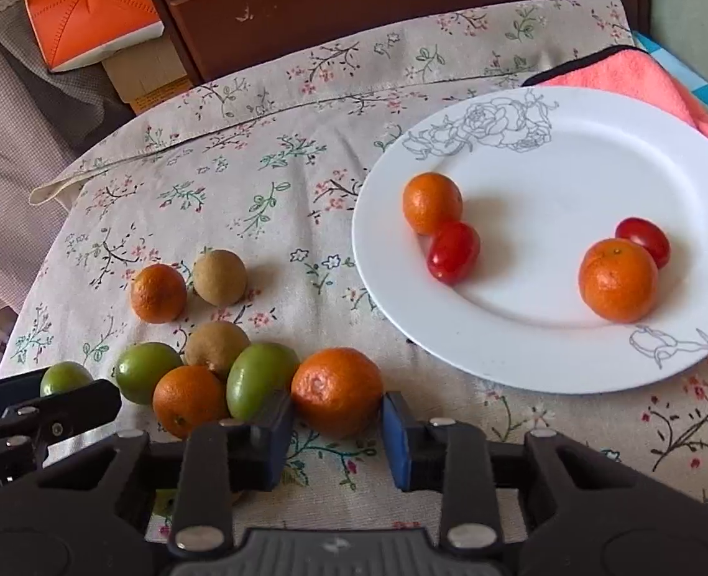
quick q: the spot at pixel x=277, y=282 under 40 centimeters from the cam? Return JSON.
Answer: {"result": true}
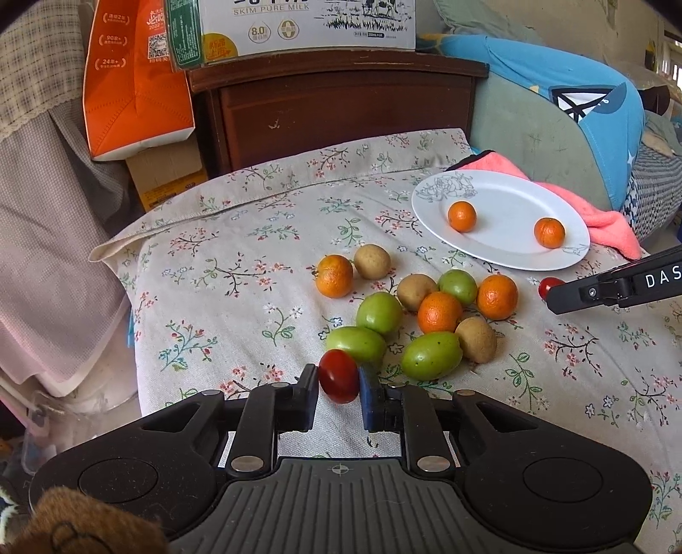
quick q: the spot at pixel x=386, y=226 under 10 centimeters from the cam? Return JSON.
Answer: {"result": false}
